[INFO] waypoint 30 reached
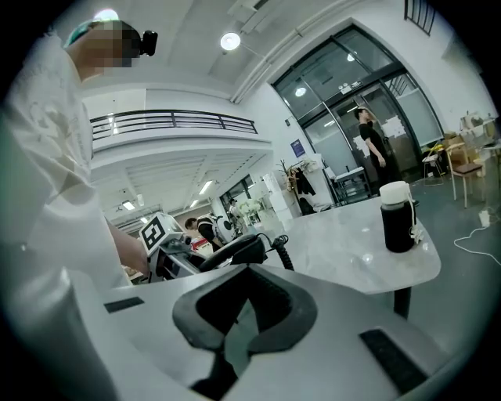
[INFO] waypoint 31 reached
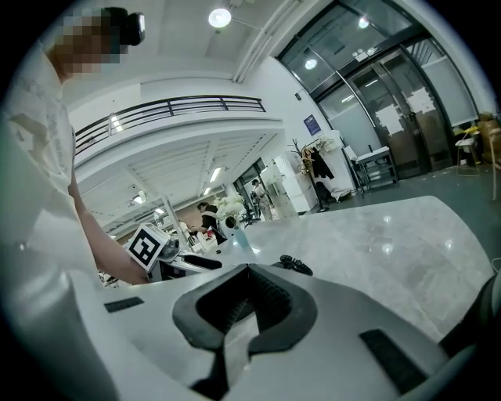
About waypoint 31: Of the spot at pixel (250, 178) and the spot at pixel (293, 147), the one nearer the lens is the spot at pixel (293, 147).
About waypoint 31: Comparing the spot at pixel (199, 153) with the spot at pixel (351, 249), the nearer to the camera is the spot at pixel (351, 249).
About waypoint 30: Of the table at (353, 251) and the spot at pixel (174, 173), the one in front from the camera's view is the table at (353, 251).
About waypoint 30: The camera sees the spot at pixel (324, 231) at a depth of forty-eight centimetres.
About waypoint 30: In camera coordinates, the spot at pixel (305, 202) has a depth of two hundred ninety-seven centimetres.
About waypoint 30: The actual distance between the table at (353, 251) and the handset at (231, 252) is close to thirty-three centimetres.
